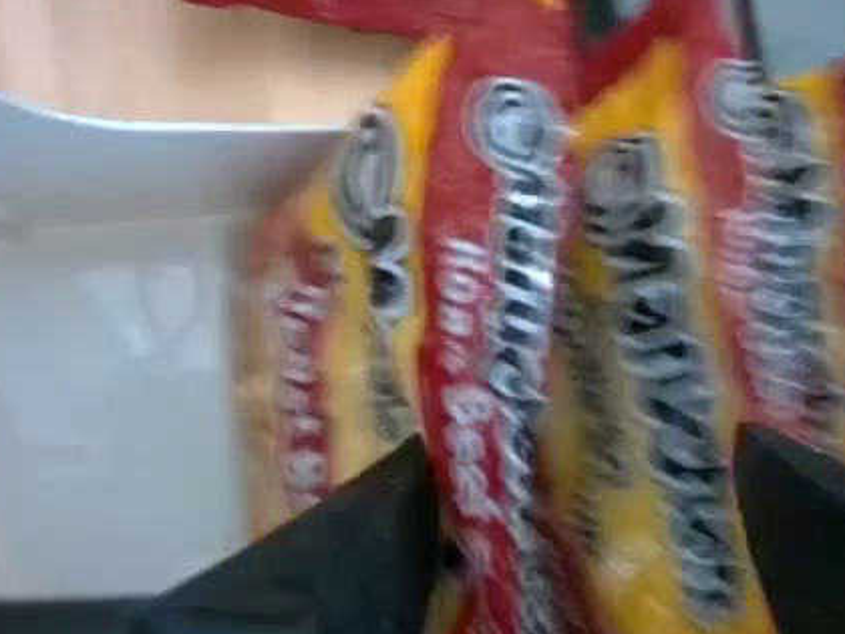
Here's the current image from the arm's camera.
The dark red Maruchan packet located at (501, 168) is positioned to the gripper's left.
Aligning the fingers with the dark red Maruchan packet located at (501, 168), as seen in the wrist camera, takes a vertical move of 5 centimetres up.
